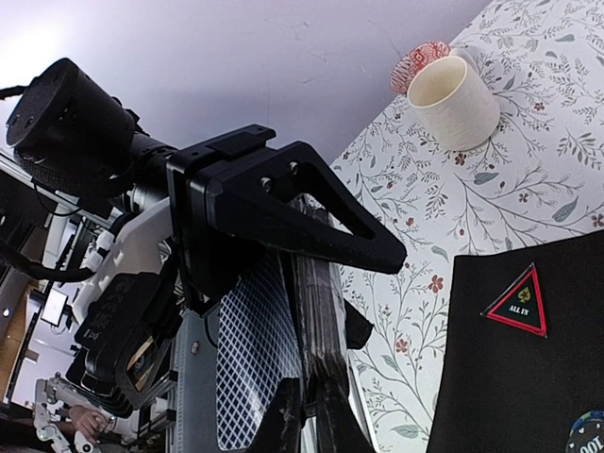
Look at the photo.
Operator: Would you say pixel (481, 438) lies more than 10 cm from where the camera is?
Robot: Yes.
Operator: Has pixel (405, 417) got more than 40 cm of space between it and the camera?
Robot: No.
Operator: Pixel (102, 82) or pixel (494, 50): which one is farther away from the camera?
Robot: Pixel (102, 82).
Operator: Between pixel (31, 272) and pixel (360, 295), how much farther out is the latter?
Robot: 32.0 cm.
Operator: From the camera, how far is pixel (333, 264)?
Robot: 12.6 cm.
